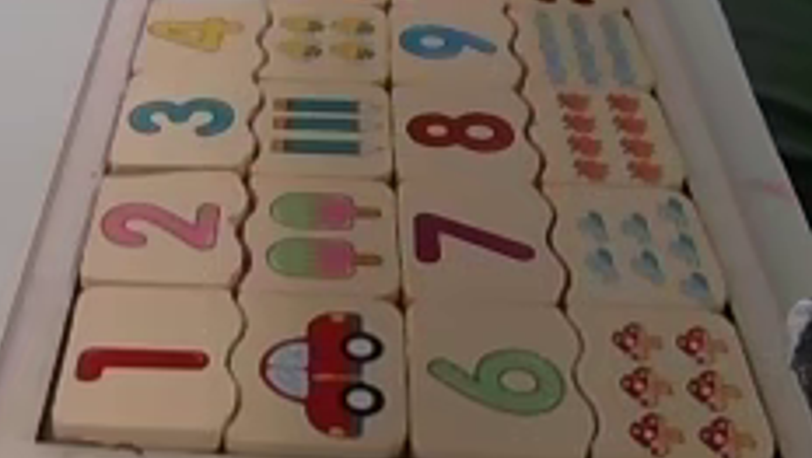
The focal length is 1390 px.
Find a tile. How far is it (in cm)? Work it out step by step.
Pixel: (145, 379)
Endpoints: (64, 361), (228, 373)
Span in pixels = sqrt((228 - 64)**2 + (373 - 361)**2) = 164 px
True span ~ 2.7 cm
Depth = focal length * true span / span in pixels = 1390 * 2.7 / 164 = 22.9 cm
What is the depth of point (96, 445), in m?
0.216
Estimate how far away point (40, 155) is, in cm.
28.2
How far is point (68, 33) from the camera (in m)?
0.325
